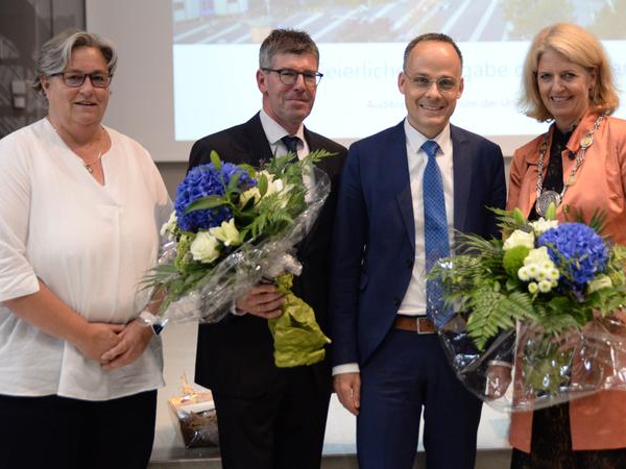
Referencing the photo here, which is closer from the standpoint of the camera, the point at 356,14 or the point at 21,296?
the point at 21,296

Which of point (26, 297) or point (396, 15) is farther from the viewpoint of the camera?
point (396, 15)

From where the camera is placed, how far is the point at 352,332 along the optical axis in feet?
7.89

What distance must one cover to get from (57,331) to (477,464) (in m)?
1.61

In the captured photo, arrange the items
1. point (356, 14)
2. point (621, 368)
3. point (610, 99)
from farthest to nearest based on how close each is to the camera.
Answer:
point (356, 14), point (610, 99), point (621, 368)

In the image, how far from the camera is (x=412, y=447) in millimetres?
2376

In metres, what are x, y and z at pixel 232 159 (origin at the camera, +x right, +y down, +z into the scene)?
(-0.24, -0.22, 2.54)

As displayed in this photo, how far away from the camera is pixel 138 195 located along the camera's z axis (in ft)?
8.03

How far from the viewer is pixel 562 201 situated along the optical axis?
2.29m

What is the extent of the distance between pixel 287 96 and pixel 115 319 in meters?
0.81

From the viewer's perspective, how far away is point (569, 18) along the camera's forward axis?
6.93m

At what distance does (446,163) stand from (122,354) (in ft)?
3.43

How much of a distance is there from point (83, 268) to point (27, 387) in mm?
342

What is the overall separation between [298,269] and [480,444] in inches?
51.1

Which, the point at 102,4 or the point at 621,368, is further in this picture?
the point at 102,4

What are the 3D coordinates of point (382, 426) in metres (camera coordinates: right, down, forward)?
(0.19, 0.53, 2.35)

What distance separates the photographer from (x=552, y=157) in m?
2.43

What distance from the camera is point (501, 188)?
98.7 inches

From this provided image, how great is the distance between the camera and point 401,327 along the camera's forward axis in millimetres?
2360

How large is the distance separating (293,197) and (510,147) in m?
5.15

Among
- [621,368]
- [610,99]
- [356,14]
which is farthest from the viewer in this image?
[356,14]

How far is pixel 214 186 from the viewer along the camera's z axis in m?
2.13

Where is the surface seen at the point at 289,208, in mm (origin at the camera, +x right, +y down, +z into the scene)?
(-59, -64, 2152)
